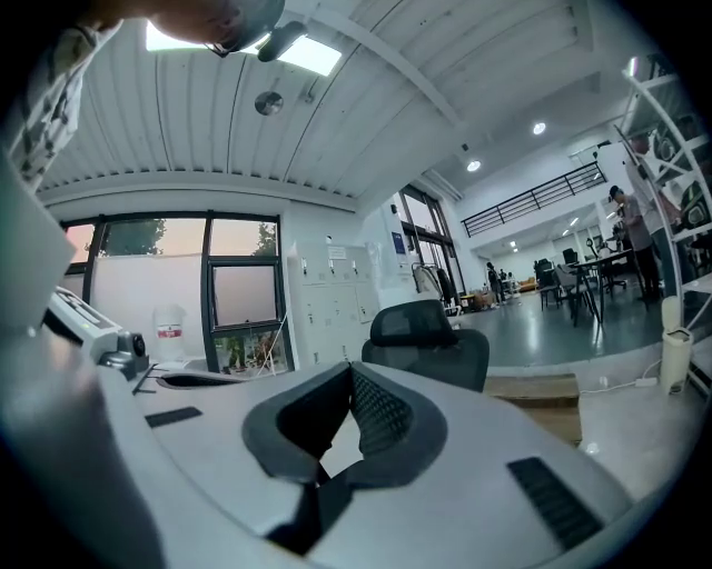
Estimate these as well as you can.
chair in view: true
the surface at column 248, row 256 camera depth (m): 1.90
measured depth of the surface at column 427, row 191 (m): 4.97
